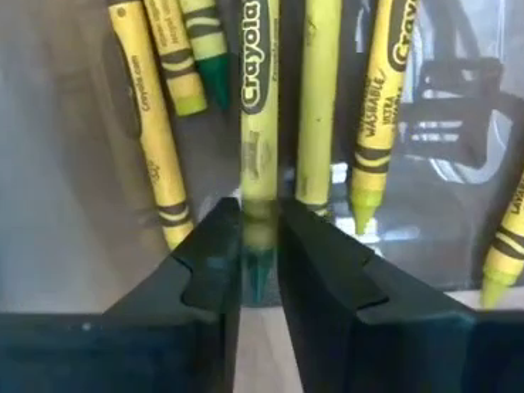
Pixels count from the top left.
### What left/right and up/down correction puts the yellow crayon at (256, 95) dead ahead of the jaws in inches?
left: 0.1, up: 1.2

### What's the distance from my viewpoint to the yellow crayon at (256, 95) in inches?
3.9

